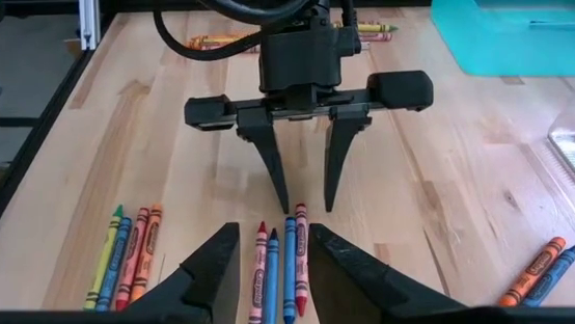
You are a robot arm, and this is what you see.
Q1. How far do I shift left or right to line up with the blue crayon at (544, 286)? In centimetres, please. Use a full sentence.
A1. Relative to the jaws, the side-to-side position of the blue crayon at (544, 286) is 19.9 centimeters to the right.

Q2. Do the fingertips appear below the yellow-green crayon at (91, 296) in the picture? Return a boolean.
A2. False.

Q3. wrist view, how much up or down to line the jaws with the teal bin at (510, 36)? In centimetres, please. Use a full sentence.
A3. In the tool frame, the teal bin at (510, 36)'s up/down displacement from the approach line is 7.9 centimeters up.

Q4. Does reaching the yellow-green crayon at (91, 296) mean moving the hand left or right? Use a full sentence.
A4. The lateral correction needed for the yellow-green crayon at (91, 296) is to the left.

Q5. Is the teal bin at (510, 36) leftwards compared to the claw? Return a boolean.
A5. false

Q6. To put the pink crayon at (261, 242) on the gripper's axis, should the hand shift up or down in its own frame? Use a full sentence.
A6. In the tool frame, pointing straight at the pink crayon at (261, 242) requires the gripper to move down.

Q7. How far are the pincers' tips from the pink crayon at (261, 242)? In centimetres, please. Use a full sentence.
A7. Distance from the claw tips to the pink crayon at (261, 242) is estimated at 15.7 centimeters.

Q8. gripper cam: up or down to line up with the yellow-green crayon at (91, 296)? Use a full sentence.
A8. As shown by the wrist cam, the gripper reaches the yellow-green crayon at (91, 296) in aim by moving down.

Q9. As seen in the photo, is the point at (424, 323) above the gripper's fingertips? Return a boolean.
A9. False.

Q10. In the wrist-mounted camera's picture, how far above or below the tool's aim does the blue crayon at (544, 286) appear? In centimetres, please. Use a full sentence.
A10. The up/down offset of the blue crayon at (544, 286) from the tool axis, in the gripper's frame, is 9.3 centimeters down.

